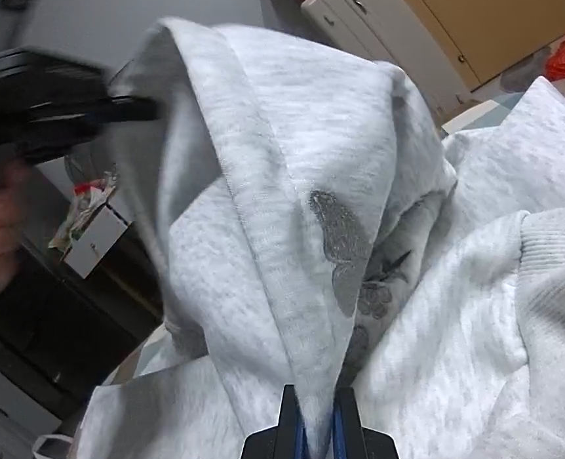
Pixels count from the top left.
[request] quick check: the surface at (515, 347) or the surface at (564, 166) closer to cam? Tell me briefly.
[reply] The nearer one is the surface at (515, 347).
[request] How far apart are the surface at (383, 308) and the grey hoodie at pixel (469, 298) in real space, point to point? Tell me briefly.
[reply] They're about 3.9 centimetres apart.
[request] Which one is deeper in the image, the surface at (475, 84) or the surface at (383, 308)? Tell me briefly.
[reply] The surface at (475, 84).
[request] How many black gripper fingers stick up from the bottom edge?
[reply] Two fingers
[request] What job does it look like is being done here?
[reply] A piece of clothing is being lifted and handled, possibly to fold or straighten it.
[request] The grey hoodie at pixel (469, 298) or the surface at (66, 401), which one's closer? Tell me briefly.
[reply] The grey hoodie at pixel (469, 298) is closer to the camera.
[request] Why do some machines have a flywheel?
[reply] It stores rotational energy and helps keep the speed steady.
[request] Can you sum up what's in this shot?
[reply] A light grey garment with darker grey printed shapes is bunched up in front of black grippers, with cabinets in the background.
